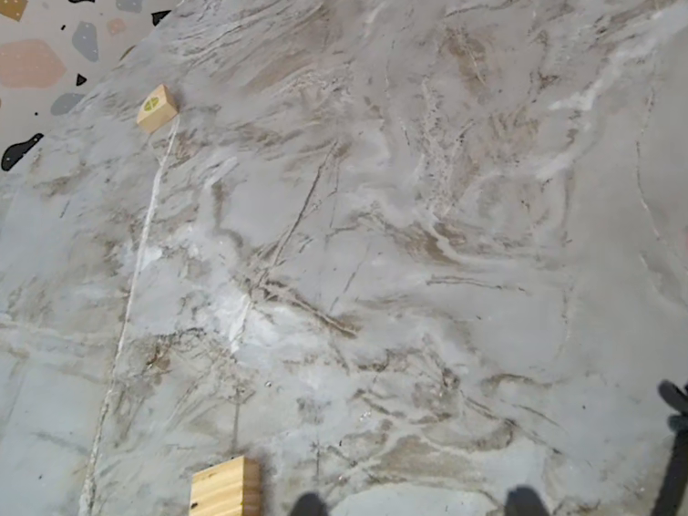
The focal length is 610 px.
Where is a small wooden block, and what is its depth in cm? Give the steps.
Pixel: (226, 486)
Opposite edges: (189, 501), (261, 501)
Size in the image = 261 - 189 = 72 px
Real size ~ 3.5 cm
Distance = focal length * real size / size in the image = 610 * 3.5 / 72 = 29.7 cm
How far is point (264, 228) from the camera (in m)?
0.401
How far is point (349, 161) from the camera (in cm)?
40.5
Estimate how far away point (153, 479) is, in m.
0.328
